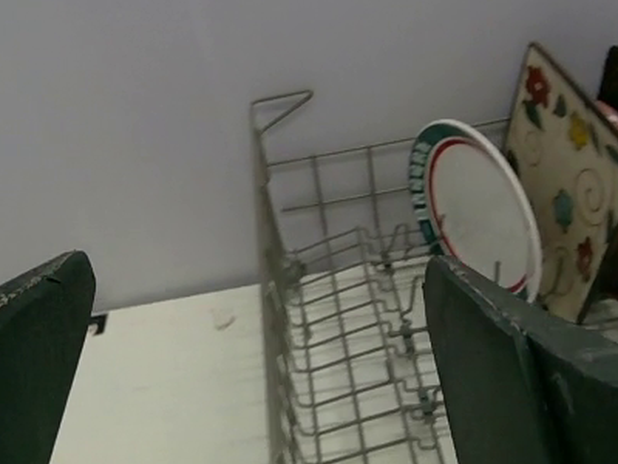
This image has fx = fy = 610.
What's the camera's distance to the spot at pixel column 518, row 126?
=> Approx. 63.7 cm.
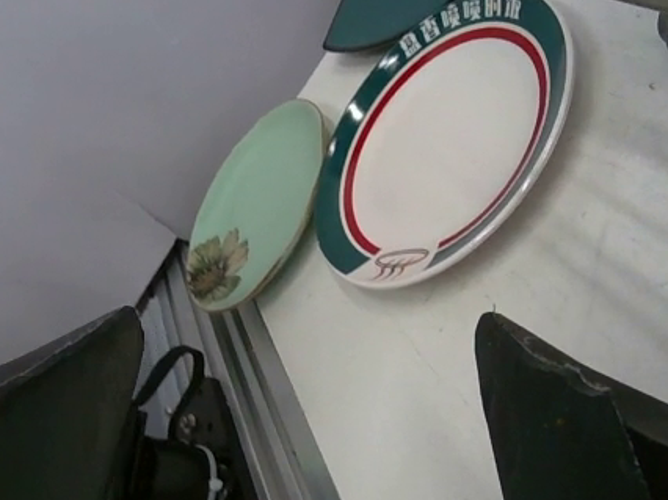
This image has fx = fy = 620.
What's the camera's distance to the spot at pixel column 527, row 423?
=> Approx. 11.3 cm.
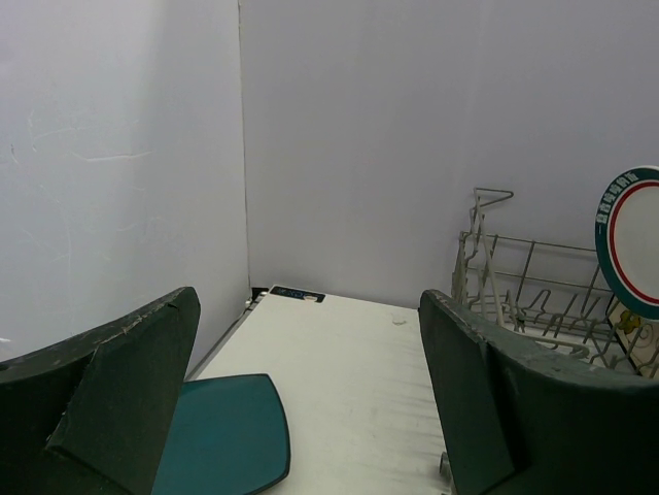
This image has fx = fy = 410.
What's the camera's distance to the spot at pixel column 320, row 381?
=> Approx. 59.1 cm.
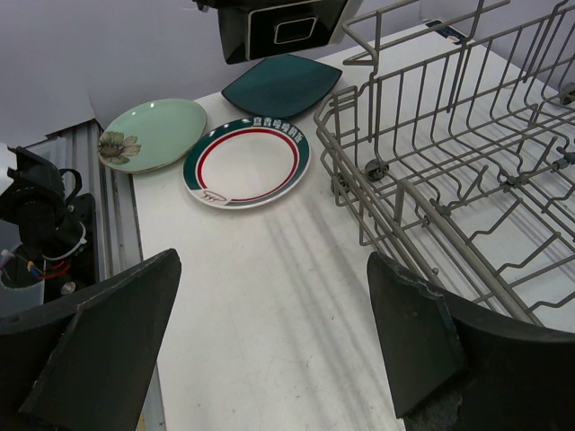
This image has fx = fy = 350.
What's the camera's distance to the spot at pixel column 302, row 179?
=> Approx. 53.1 cm.
